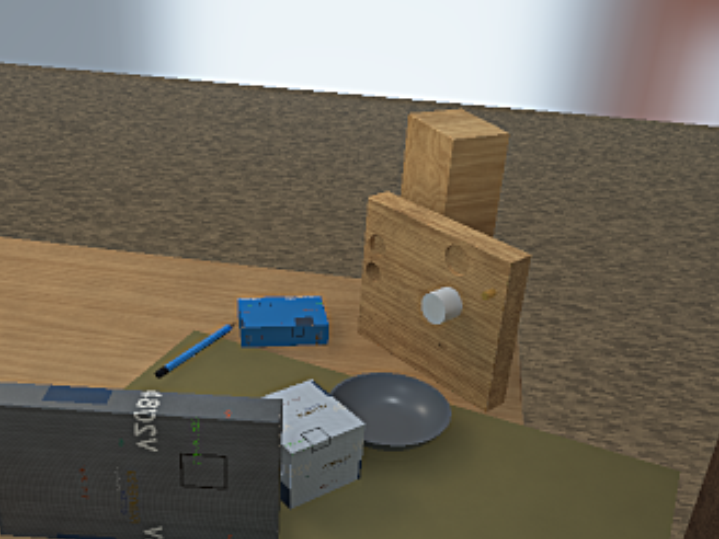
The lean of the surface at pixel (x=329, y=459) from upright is 0°.
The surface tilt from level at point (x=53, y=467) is 90°.
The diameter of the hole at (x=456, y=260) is 3.2 cm.
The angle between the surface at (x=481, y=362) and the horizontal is 90°.
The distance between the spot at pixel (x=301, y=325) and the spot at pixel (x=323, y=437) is 25.2 cm.
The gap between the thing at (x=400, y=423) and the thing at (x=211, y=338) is 17.7 cm.
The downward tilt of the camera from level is 26°.
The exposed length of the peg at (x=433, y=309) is 2.4 cm.
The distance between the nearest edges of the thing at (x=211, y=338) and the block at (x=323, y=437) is 15.7 cm.
